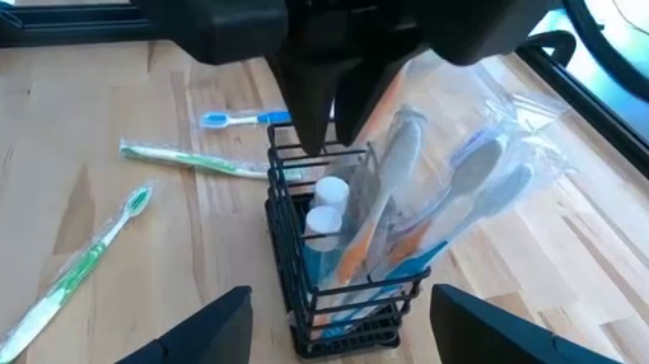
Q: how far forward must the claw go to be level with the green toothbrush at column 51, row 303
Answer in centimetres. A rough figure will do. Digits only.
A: 17
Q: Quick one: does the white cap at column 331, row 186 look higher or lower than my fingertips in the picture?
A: higher
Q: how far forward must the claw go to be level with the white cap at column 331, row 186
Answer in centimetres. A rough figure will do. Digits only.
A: 17
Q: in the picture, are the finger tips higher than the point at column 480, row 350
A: yes
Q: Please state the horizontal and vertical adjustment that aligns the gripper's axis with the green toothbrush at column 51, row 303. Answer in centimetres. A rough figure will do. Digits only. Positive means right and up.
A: (-21, -11)
